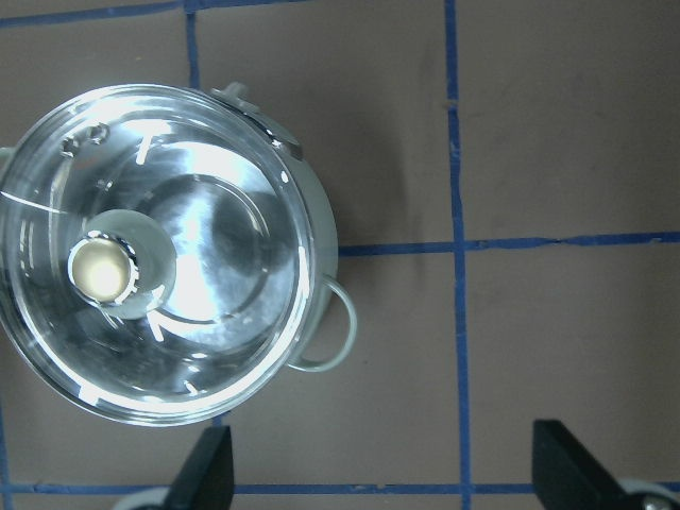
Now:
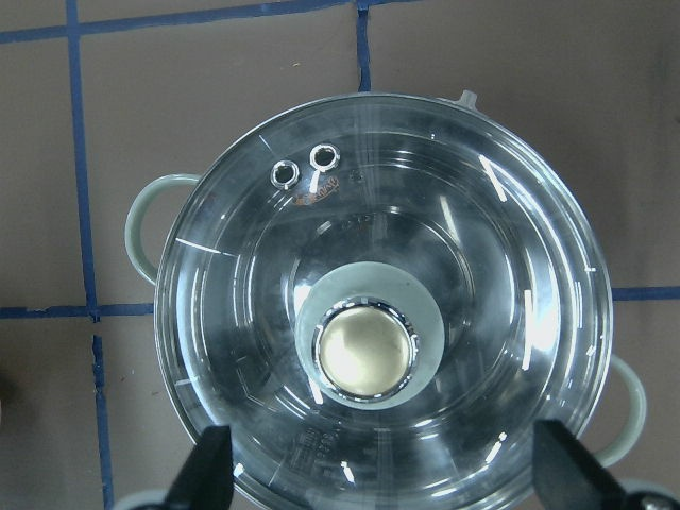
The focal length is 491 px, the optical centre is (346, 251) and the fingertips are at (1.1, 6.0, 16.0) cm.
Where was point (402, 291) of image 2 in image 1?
[142, 231]
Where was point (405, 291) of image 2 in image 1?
[145, 232]
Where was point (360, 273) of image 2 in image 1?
[114, 218]
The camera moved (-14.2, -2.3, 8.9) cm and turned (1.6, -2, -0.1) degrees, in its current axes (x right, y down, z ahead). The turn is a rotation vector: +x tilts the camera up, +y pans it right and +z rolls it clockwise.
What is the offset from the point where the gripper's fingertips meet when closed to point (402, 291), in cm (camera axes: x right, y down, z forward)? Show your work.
In image 1: (142, 231)
Lens distortion: small
Without the rotation = (142, 231) rotated by (-1.6, 2, 0.1) degrees = (162, 245)
Shift in x = 162 − 402 = -240 px
Pixels from centre = 162 − 346 = -184 px
Depth = (focal length × move right − pixels from centre × move ahead) / shift = (491 × (-14.2) − (-184) × 8.9) / (-240) = (-6972.2 − (-1637.6)) / (-240) = -5334.6 / (-240) = 22.2 cm
Right of the camera = (x − centre x) × depth / focal length = (402 − 346) × 22.2 / 491 = 2.5 cm
Down from the camera = (y − centre y) × depth / focal length = (291 − 251) × 22.2 / 491 = 1.8 cm
From the fingertips = (right, down, depth) − fingertips = (2.5, 1.8, 22.2) − (1.1, 6.0, 16.0) = (1.4, -4.2, 6.2) cm
Between the fingers? no
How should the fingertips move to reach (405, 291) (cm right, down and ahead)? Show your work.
In image 1: (145, 232)
Lens distortion: small
Without the rotation = (145, 232) rotated by (-1.6, 2, 0.1) degrees = (165, 246)
Shift in x = 165 − 405 = -240 px
Pixels from centre = 165 − 346 = -181 px
Depth = (focal length × move right − pixels from centre × move ahead) / shift = (491 × (-14.2) − (-181) × 8.9) / (-240) = (-6972.2 − (-1610.9)) / (-240) = -5361.3 / (-240) = 22.3 cm
Right of the camera = (x − centre x) × depth / focal length = (405 − 346) × 22.3 / 491 = 2.7 cm
Down from the camera = (y − centre y) × depth / focal length = (291 − 251) × 22.3 / 491 = 1.8 cm
From the fingertips = (right, down, depth) − fingertips = (2.7, 1.8, 22.3) − (1.1, 6.0, 16.0) = (1.6, -4.2, 6.3) cm
Between the fingers? no
